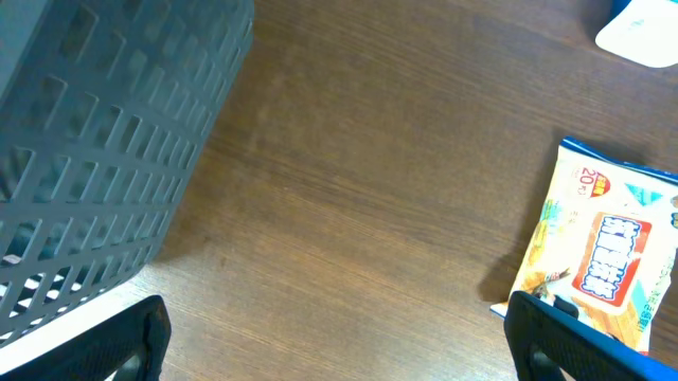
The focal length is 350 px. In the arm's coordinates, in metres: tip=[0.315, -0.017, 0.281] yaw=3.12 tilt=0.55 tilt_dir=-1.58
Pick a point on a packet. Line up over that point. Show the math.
Packet: pixel (596, 266)
Going straight down, the gripper lands at: (340, 245)
Gap right in the picture ≈ 0.269 m
Gap up in the picture ≈ -0.019 m
Picture right, in the arm's axes = (cos(yaw), sin(yaw)) = (cos(3.12), sin(3.12)) = (-1.000, 0.022)
Picture up, in the arm's axes = (-sin(yaw), cos(yaw)) = (-0.022, -1.000)
Move = gap right · picture right + gap up · picture up = 0.269 · (-1.000, 0.022) + (-0.019) · (-0.022, -1.000) = (-0.269, 0.025) m
Goal = tip + move = (0.315, -0.017) + (-0.269, 0.025) = (0.046, 0.008) m
Length of the move = √((-0.269)² + 0.025²) = 0.270 m
Lined up before moving (within 0.02 m)? 0.270 ≥ 0.02, so no
